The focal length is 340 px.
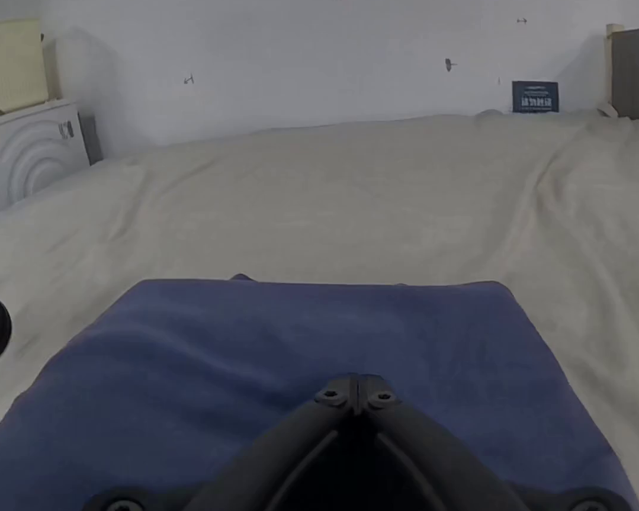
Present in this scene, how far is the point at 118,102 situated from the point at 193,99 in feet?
1.494

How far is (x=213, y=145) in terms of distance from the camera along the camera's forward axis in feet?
2.993

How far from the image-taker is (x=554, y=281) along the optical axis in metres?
0.180

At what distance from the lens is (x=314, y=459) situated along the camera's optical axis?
68 millimetres

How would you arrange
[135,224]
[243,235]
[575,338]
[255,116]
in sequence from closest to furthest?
[575,338] → [243,235] → [135,224] → [255,116]

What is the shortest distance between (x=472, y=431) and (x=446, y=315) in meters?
0.052

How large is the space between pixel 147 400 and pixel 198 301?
0.194 ft

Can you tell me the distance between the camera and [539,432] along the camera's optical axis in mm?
83

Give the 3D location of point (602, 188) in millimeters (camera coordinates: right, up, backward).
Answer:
(304, 67, -271)

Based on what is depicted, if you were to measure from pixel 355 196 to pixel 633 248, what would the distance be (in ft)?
0.919

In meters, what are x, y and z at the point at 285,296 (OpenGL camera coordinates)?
(-0.016, -0.019, -0.157)

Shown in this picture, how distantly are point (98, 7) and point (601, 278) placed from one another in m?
1.944

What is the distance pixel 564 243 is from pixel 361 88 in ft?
3.306

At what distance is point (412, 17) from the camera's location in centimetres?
88.8

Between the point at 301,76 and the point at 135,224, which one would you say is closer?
the point at 135,224

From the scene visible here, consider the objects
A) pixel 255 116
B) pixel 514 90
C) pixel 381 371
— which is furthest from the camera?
pixel 255 116

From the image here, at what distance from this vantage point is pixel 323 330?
13.3cm

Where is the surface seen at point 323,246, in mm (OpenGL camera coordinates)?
(3, 7, -282)

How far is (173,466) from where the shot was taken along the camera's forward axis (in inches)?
3.52

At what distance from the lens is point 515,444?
8.3 centimetres

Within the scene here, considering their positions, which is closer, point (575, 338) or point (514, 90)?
point (575, 338)

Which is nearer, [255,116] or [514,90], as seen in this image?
[514,90]

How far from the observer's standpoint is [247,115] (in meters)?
1.190
